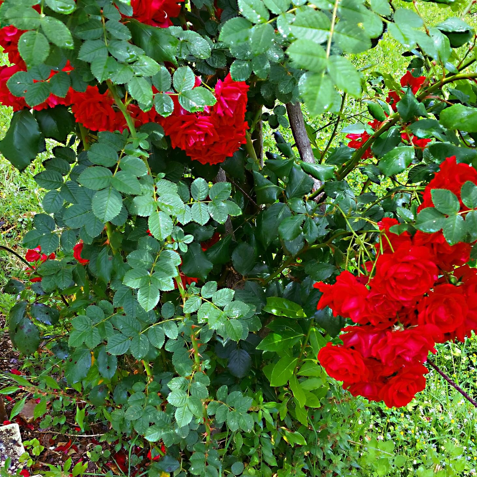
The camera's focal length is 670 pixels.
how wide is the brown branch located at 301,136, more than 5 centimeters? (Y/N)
N.

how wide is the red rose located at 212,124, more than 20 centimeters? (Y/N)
N.

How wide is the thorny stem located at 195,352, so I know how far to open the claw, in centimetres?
0.6 centimeters.

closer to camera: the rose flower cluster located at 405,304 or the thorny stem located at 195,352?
The rose flower cluster.

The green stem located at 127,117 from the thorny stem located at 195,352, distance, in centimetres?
31.0 centimeters.

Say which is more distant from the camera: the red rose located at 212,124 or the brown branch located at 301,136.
The brown branch.

